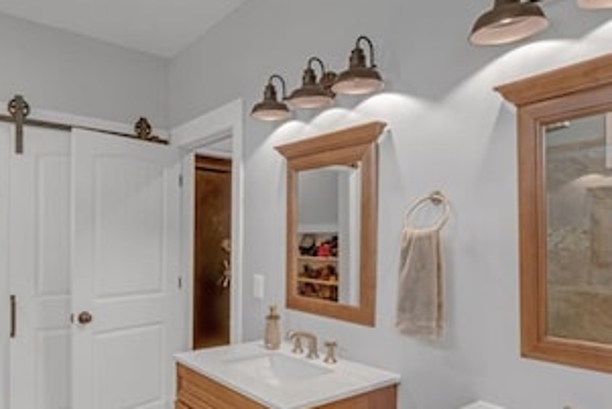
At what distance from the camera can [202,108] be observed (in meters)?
3.02

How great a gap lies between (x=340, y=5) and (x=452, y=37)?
63 cm

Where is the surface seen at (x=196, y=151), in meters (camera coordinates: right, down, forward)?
(-0.80, -0.36, 3.35)

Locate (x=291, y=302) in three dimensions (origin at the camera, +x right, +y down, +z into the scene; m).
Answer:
(-0.08, 0.48, 2.21)

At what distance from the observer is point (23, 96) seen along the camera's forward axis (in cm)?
276

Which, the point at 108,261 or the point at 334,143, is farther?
the point at 108,261

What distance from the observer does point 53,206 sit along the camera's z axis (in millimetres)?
2807

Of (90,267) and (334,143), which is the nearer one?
(334,143)

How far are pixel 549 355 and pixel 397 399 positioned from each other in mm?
591

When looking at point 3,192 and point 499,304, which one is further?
point 3,192

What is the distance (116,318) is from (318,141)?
1723 mm

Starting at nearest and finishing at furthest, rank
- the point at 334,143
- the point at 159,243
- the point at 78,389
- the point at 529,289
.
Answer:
the point at 529,289 → the point at 334,143 → the point at 78,389 → the point at 159,243

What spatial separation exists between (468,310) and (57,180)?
2.48 metres

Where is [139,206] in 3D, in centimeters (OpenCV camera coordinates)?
(-110, 3, 299)

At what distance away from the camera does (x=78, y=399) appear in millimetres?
2562

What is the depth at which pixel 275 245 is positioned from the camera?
2.36 m

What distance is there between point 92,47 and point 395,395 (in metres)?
2.79

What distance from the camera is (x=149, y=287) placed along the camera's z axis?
118 inches

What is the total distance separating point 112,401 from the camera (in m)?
2.74

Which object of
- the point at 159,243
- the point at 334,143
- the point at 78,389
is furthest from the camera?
the point at 159,243

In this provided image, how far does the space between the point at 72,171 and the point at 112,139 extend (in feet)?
1.08

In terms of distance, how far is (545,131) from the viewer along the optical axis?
1.42 meters

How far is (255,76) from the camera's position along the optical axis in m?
2.59
